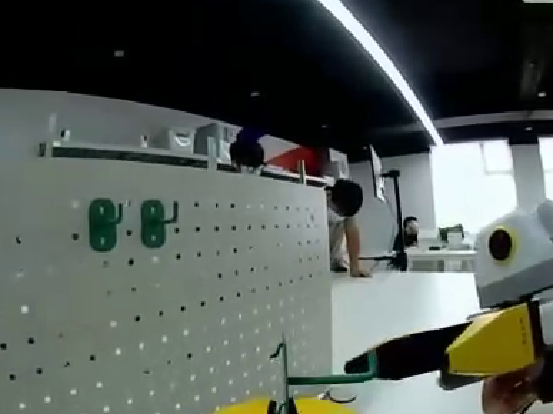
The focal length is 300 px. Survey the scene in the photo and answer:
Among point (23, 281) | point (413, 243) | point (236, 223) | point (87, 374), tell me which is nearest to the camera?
point (23, 281)

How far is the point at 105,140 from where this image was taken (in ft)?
8.153

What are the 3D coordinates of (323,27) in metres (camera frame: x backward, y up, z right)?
(-2.447, 1.695, 0.425)

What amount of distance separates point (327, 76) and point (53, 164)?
3.487 meters

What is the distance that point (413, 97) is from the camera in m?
3.197

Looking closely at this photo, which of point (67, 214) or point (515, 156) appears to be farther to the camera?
point (515, 156)

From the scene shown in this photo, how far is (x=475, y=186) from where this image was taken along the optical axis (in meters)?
4.637

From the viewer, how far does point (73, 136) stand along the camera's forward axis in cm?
223.8

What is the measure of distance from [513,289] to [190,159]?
2.722 metres

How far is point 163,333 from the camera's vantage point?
255 millimetres

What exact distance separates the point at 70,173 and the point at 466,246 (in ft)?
13.003

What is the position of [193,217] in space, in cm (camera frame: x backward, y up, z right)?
(-30.3, -1.0, -8.5)

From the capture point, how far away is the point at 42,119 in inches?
78.53

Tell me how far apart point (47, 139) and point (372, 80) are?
11.216 ft

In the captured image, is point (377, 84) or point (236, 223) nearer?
point (236, 223)

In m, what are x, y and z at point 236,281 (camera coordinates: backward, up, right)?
(-0.338, -0.086, -0.046)

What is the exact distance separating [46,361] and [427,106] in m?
4.904

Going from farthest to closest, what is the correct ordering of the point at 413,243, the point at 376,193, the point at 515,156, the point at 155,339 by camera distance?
the point at 515,156
the point at 413,243
the point at 376,193
the point at 155,339

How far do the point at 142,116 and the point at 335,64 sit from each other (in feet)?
6.912

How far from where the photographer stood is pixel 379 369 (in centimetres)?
15.8

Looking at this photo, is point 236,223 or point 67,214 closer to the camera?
point 67,214

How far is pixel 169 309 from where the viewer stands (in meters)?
0.265

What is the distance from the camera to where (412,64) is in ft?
10.117
